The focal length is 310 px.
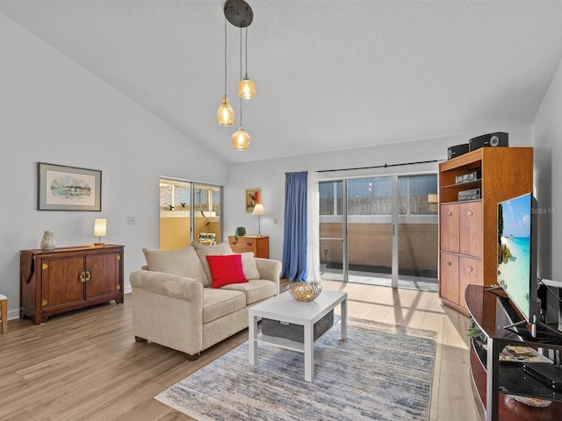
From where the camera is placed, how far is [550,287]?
1.91m

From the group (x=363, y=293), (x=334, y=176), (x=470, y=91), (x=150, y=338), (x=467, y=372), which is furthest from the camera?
(x=334, y=176)

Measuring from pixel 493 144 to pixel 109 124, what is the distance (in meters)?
4.97

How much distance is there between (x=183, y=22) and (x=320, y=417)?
11.8ft

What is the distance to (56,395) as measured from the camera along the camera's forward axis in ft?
6.57

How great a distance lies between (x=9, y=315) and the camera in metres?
3.51

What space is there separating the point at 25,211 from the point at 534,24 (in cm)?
536

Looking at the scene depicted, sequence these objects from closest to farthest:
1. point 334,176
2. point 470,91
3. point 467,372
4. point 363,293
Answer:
point 467,372 → point 470,91 → point 363,293 → point 334,176

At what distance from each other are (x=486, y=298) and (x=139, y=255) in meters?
4.61

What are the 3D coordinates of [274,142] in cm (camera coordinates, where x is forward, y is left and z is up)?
(539, 12, 120)

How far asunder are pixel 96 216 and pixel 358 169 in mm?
4124

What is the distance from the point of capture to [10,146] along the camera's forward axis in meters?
3.52

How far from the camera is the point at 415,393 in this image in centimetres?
200

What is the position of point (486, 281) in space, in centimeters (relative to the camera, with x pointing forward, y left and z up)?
(322, -215, -75)

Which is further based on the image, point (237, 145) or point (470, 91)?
point (470, 91)

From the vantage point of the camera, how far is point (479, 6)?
2.34m

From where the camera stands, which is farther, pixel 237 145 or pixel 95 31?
pixel 95 31

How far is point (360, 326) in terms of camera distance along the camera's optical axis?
321cm

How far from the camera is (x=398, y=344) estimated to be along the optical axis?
9.11 ft

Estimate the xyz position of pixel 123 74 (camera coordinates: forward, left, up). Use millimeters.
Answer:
(4188, 2151, 1852)

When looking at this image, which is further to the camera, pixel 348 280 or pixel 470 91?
pixel 348 280

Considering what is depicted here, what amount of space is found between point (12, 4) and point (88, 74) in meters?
1.00

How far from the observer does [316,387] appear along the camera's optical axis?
2.06 m
